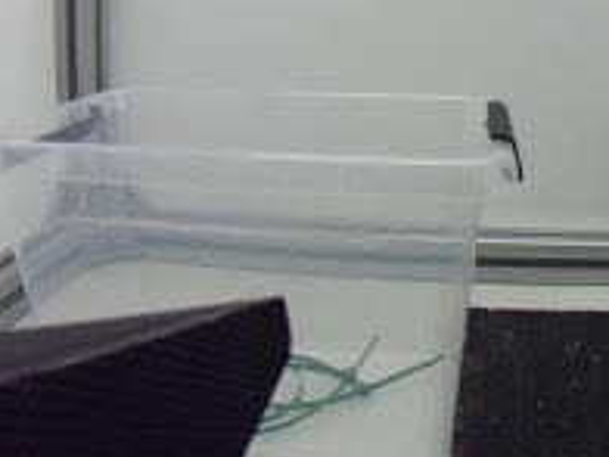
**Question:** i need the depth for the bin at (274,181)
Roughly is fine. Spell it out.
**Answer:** twelve inches

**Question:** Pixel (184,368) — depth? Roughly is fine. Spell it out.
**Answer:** three inches

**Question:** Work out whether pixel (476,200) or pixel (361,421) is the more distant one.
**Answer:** pixel (361,421)

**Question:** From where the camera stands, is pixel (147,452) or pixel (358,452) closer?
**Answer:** pixel (147,452)

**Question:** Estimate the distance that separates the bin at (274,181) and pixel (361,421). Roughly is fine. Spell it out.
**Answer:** seven inches

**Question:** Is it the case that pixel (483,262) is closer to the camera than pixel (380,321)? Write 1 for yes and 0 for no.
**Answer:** 0

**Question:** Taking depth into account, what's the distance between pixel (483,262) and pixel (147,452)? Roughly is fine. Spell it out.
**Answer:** twenty-one inches

